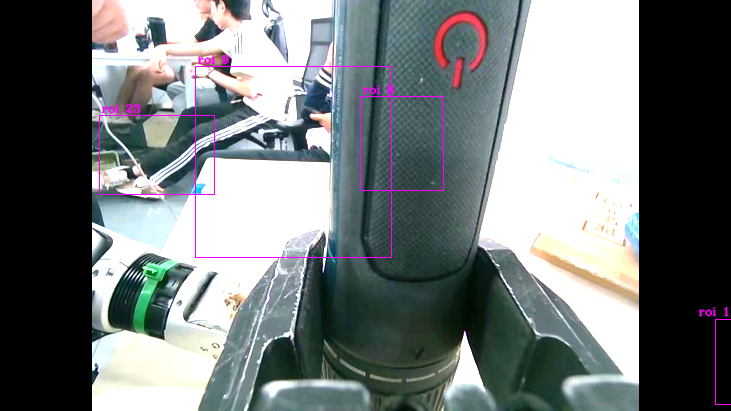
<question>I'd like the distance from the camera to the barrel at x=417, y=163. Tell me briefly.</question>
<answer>6.0 centimetres, roughly.</answer>
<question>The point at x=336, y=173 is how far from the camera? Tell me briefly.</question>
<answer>Roughly 6.6 centimetres from the viewpoint.</answer>
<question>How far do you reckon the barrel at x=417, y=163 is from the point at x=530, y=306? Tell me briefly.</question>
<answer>Around 3.3 centimetres.</answer>
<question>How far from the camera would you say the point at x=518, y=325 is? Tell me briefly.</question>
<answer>Roughly 6.1 centimetres from the viewpoint.</answer>
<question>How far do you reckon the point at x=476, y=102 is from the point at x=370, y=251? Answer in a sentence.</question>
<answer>It's about 3.4 centimetres.</answer>
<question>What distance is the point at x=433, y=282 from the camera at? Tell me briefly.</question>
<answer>Depth: 7.0 centimetres.</answer>
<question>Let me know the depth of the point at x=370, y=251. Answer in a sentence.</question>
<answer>It's 6.6 centimetres away.</answer>
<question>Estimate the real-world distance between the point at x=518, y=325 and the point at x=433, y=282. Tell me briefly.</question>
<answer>Looks like 1.8 centimetres.</answer>
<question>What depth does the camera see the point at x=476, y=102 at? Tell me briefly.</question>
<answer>About 5.9 centimetres from the camera.</answer>
